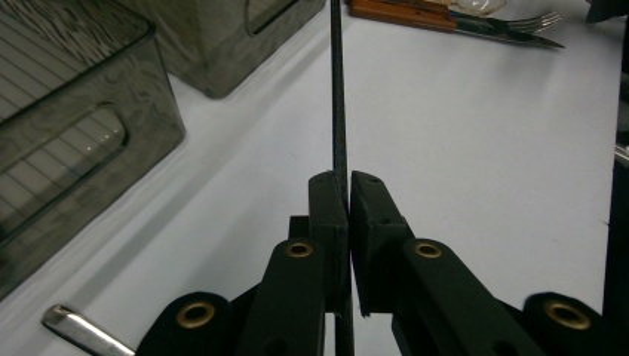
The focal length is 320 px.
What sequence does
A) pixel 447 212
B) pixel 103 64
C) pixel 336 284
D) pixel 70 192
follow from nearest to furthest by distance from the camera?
pixel 336 284 → pixel 103 64 → pixel 70 192 → pixel 447 212

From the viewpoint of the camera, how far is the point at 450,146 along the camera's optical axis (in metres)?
0.233

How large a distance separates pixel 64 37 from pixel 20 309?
0.166m

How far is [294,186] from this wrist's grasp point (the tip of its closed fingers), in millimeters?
89

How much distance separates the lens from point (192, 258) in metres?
0.171

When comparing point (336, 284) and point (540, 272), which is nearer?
point (336, 284)

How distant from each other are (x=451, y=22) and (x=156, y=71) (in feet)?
0.847

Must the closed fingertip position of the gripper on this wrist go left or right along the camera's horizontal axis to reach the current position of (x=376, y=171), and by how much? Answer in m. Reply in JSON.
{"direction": "right", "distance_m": 0.031}

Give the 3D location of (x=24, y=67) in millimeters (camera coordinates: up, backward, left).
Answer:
(73, -212, 192)

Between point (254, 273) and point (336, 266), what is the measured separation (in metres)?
0.105

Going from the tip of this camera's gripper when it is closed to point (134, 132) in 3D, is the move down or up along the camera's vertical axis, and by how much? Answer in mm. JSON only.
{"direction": "up", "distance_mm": 30}

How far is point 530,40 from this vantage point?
0.985 feet

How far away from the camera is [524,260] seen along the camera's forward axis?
197 mm

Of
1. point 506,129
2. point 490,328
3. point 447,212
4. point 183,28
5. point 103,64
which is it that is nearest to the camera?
point 490,328

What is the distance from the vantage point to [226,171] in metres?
0.198

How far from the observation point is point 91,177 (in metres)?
0.153

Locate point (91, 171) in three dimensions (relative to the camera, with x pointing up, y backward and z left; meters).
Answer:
(0.003, -0.151, 0.106)

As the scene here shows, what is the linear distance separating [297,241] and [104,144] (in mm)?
125

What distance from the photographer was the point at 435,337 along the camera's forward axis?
0.181 ft

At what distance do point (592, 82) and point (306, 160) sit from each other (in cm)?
28.2

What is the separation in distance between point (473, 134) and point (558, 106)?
9.6cm

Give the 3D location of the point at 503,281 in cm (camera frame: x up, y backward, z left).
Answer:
(-6.1, -18.9, -11.2)

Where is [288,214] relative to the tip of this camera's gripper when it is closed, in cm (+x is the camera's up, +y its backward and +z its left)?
(-1.4, -7.7, 2.5)

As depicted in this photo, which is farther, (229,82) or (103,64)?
(229,82)

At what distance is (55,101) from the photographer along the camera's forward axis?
117 millimetres

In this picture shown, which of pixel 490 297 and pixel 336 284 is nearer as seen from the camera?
pixel 490 297

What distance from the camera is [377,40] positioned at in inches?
10.93
